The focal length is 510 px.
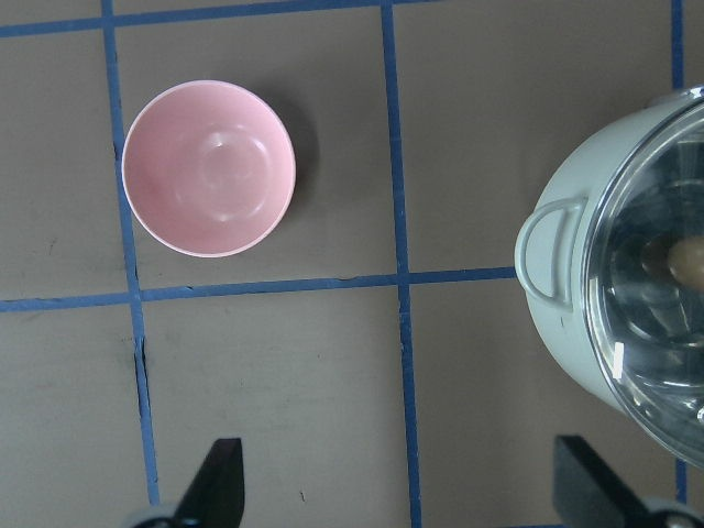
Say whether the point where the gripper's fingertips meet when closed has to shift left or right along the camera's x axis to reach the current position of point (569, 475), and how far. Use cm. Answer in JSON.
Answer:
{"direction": "right", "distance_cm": 4.4}

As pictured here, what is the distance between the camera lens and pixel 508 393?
45.4cm

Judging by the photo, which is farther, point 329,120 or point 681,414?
point 329,120

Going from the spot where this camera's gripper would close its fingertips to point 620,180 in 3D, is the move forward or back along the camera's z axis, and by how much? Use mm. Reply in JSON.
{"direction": "forward", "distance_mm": 148}

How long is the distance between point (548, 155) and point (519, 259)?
154 mm

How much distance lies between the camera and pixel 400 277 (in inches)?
17.66

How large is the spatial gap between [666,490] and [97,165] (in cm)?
58.6

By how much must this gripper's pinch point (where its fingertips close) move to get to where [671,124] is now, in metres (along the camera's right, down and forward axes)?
(0.178, -0.142, 0.145)

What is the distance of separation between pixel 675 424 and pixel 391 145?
11.59 inches

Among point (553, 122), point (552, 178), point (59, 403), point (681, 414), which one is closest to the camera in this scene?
point (681, 414)

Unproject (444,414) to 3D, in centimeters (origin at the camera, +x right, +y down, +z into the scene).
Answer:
(7.9, 13.6, 45.7)

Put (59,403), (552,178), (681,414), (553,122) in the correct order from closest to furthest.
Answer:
(681,414)
(552,178)
(553,122)
(59,403)

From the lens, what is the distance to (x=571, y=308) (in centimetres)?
32.8

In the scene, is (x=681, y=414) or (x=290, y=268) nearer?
(x=681, y=414)

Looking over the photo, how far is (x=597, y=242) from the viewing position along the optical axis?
1.020 ft

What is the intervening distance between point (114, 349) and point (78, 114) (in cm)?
21.1

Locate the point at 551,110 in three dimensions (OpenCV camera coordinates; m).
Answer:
(0.166, -0.130, 0.433)

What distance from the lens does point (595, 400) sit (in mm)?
452

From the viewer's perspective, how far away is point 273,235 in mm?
449

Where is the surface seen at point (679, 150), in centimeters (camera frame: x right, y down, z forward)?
(22.1, -7.7, 34.7)

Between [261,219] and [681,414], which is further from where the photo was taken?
[261,219]

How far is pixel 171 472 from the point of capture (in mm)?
469

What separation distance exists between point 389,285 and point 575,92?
0.747 feet

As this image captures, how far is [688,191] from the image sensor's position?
1.279 feet

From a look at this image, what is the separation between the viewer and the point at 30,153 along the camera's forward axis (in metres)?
0.450

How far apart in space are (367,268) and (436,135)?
0.424ft

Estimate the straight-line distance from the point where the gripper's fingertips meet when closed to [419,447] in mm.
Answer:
322
